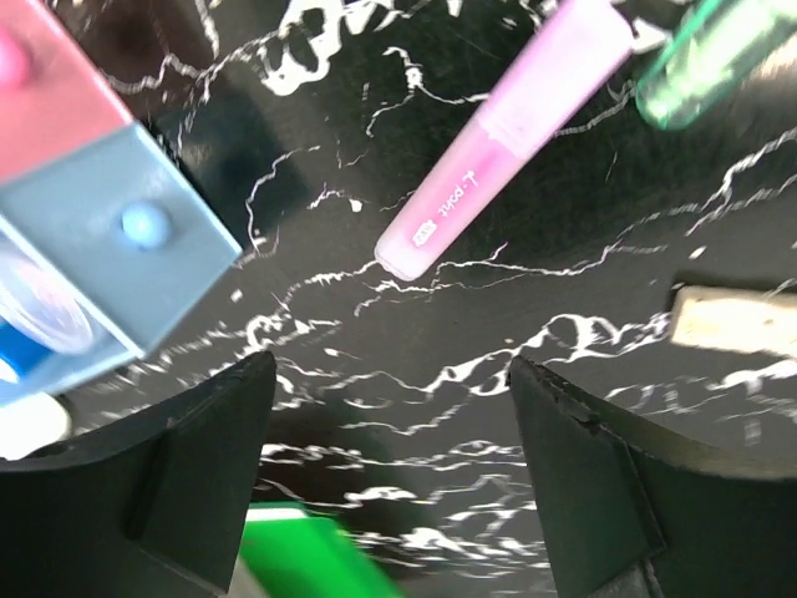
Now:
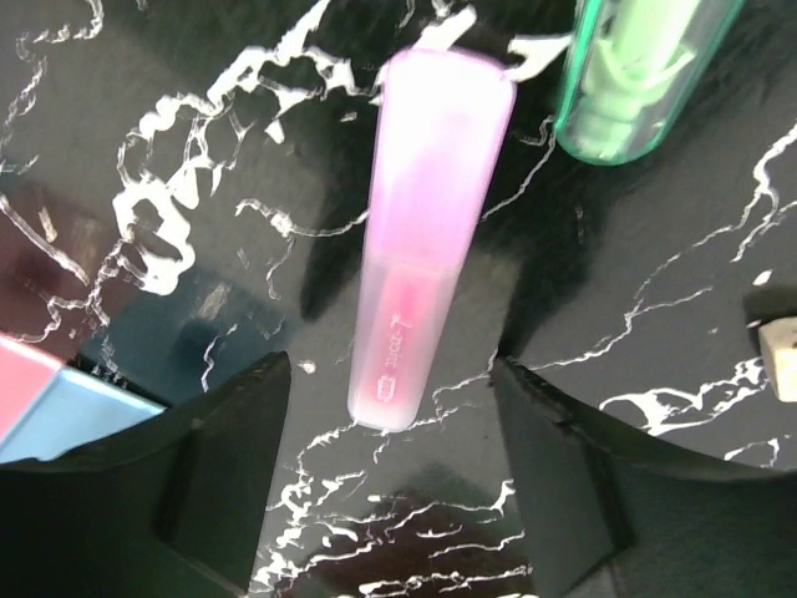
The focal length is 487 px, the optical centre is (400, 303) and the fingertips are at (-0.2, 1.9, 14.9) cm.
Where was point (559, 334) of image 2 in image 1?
[555, 247]
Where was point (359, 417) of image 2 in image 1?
[383, 255]
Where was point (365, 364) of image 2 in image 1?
[421, 204]
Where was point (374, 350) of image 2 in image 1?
[436, 194]
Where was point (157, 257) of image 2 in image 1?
[294, 60]
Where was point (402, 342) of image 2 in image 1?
[463, 196]
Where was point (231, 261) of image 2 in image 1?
[354, 89]
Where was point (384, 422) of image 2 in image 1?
[400, 266]
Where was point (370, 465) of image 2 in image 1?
[348, 316]
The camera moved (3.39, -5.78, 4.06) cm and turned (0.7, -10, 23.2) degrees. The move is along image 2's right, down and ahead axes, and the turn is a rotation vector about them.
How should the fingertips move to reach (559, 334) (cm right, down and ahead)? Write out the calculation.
Match in image 1: (555, 247)
Lens distortion: small
With the camera's turn undone = (555, 247) rotated by (-0.7, 10, -23.2) degrees = (615, 171)
Parallax in y = 171 - 334 = -163 px
Pixels from centre = 171 - 303 = -132 px
Depth = (focal length × move down - pixels from centre × move ahead) / parallax = (487 × (-5.78) - (-132) × 4.06) / (-163) = (-2814.86 - (-535.92)) / (-163) = -2278.94 / (-163) = 14.0 cm
Right of the camera = (x - centre x) × depth / focal length = (559 - 400) × 14.0 / 487 = 4.6 cm
Down from the camera = (y - centre y) × depth / focal length = (334 - 303) × 14.0 / 487 = 0.9 cm
Offset = (right, down, depth) - fingertips = (4.6, 0.9, 14.0) - (-0.2, 1.9, 14.9) = (4.8, -1.0, -0.9) cm
Between the fingers? maybe
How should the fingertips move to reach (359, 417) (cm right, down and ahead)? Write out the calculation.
Match in image 1: (383, 255)
Lens distortion: small
With the camera's turn undone = (383, 255) rotated by (-0.7, 10, -23.2) degrees = (450, 254)
Parallax in y = 254 - 417 = -163 px
Pixels from centre = 254 - 303 = -49 px
Depth = (focal length × move down - pixels from centre × move ahead) / parallax = (487 × (-5.78) - (-49) × 4.06) / (-163) = (-2814.86 - (-198.94)) / (-163) = -2615.92 / (-163) = 16.0 cm
Right of the camera = (x - centre x) × depth / focal length = (359 - 400) × 16.0 / 487 = -1.3 cm
Down from the camera = (y - centre y) × depth / focal length = (417 - 303) × 16.0 / 487 = 3.7 cm
Offset = (right, down, depth) - fingertips = (-1.3, 3.7, 16.0) - (-0.2, 1.9, 14.9) = (-1.1, 1.8, 1.1) cm
Between the fingers? no
